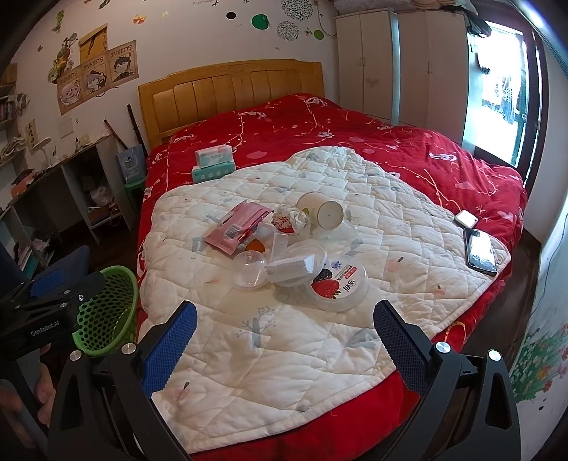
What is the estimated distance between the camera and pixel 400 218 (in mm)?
457

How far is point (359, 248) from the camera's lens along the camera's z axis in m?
0.360

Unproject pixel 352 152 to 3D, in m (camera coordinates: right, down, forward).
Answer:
(0.279, -0.362, 0.805)

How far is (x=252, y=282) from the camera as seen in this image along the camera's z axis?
12.92 inches

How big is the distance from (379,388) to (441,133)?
1.927 m

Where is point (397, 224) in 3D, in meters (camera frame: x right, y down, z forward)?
(0.246, -0.038, 0.429)

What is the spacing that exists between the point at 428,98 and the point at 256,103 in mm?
1518

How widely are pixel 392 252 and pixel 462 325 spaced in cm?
17.4

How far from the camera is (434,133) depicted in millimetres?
1037

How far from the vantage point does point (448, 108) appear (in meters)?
1.107

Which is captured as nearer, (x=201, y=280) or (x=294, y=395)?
(x=294, y=395)

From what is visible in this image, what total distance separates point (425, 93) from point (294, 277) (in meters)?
1.992

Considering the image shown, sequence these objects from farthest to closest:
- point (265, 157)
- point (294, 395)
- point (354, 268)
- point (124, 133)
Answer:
point (124, 133) > point (265, 157) > point (354, 268) > point (294, 395)

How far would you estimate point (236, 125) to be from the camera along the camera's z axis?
1.342 m

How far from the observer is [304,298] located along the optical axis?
0.307 m

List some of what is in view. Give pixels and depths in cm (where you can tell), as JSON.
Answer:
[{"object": "crumpled wrapper", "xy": [289, 220], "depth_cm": 36.0}, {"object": "strawberry-printed tub lid", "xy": [337, 287], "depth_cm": 29.0}, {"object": "green mesh basket", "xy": [107, 316]}, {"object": "pink wrapper", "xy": [238, 225], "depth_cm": 39.6}, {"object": "phone", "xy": [481, 252]}, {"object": "clear dome lid", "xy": [250, 271]}]

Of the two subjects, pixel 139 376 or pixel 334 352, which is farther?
pixel 334 352

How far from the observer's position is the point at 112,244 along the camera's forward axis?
131.0 centimetres
